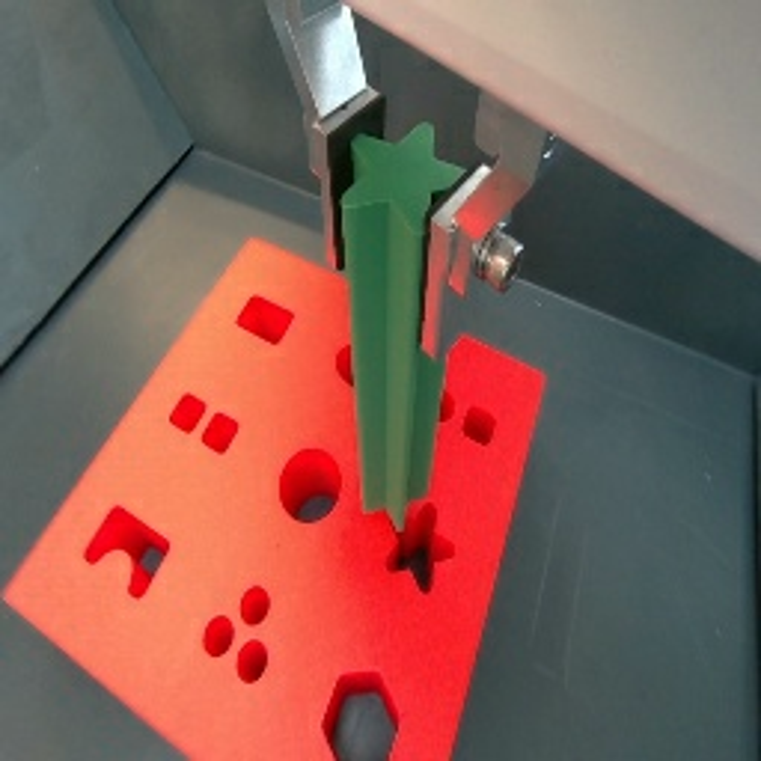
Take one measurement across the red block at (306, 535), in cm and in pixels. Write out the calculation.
True size ≈ 22.8 cm
Endpoints: (107, 441), (483, 620)
Size in the image = √((483 − 107)² + (620 − 441)²) = 416 px
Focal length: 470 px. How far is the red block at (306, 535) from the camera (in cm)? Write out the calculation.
Distance from the camera = focal length × true size ÷ size in the image = 470 × 22.8 ÷ 416 = 25.8 cm
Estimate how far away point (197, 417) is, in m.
0.301
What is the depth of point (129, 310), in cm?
38.5
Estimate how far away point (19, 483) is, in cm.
31.7
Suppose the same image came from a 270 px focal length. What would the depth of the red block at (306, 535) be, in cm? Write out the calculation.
Distance from the camera = focal length × true size ÷ size in the image = 270 × 22.8 ÷ 416 = 14.8 cm
